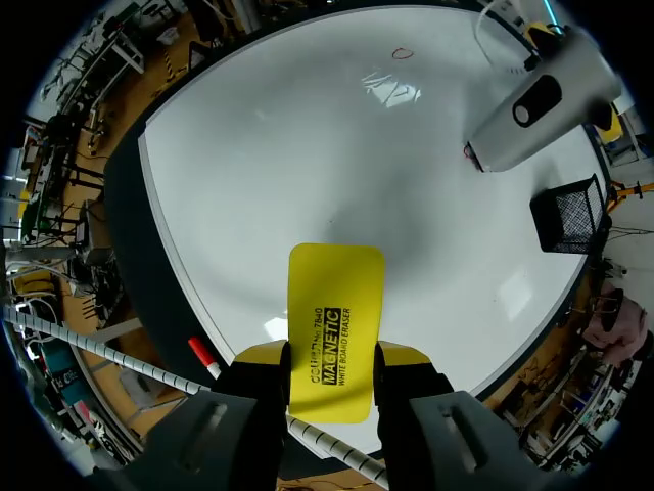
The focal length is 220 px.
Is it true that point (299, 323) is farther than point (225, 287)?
No

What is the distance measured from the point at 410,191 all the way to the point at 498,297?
15.6 cm

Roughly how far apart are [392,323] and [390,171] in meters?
0.144

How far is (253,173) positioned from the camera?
7.58 inches

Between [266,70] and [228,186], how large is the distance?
6.52 inches

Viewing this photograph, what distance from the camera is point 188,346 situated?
200 mm

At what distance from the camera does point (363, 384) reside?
0.322 ft

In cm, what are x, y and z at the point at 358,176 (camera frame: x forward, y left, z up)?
(19.0, -2.4, 6.8)

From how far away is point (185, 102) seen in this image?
19.7 centimetres

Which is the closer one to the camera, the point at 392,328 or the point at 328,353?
the point at 328,353

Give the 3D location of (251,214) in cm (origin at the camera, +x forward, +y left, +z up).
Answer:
(19.3, 7.6, 3.4)

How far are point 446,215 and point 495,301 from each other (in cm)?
11.6

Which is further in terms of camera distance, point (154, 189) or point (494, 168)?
point (154, 189)

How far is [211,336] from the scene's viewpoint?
0.195m

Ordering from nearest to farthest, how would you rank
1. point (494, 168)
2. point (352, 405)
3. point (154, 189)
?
1. point (352, 405)
2. point (494, 168)
3. point (154, 189)

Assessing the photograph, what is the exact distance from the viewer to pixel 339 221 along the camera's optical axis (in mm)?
190

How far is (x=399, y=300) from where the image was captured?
0.621ft

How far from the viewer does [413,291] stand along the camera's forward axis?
18.9cm

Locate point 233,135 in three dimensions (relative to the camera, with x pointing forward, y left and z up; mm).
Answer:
(193, 108, 125)

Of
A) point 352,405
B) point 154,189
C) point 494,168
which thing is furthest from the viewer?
point 154,189

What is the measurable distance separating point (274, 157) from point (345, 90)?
111mm

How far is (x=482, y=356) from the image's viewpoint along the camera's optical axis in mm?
187

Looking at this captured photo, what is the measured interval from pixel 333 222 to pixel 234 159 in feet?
0.408
